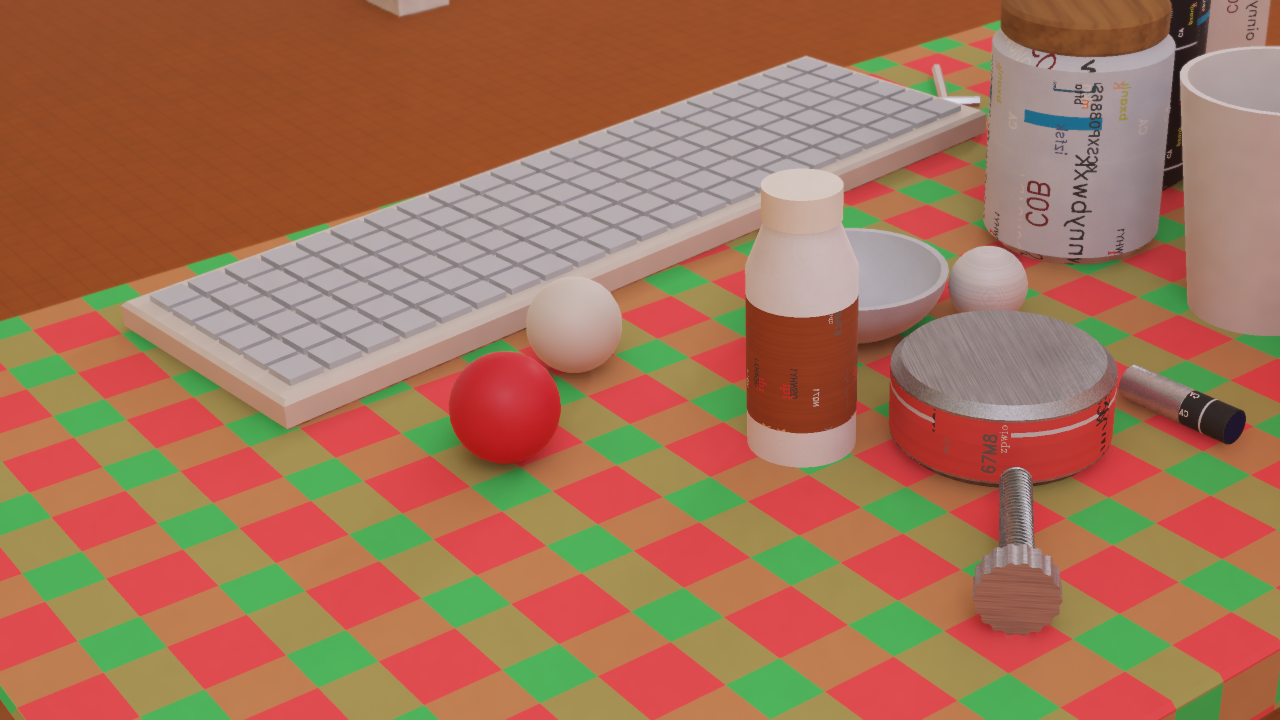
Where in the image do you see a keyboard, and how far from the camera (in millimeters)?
[528,234], 908 millimeters

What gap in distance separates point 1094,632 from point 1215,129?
244 mm

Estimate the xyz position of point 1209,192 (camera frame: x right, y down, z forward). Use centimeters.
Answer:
(23.3, -6.9, 81.0)

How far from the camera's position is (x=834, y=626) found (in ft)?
2.166

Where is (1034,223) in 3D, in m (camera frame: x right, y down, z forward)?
(0.177, -0.061, 0.890)

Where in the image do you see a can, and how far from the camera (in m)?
(1002, 397), 0.722 m

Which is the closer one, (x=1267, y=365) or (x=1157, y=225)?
(x=1267, y=365)

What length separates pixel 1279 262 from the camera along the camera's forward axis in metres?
0.810

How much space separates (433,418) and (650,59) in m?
2.278

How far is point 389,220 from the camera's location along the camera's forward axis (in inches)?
36.52

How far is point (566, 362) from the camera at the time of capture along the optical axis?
31.77 inches

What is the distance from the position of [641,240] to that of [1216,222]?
253 mm

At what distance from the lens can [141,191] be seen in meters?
2.630

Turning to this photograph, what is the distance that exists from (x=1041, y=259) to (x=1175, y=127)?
0.107 m

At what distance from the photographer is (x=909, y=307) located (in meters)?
0.811

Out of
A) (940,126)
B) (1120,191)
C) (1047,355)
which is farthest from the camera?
(940,126)

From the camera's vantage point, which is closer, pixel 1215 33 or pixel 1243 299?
pixel 1243 299

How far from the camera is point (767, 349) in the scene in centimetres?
73.3

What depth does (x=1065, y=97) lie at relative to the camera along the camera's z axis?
33.72 inches
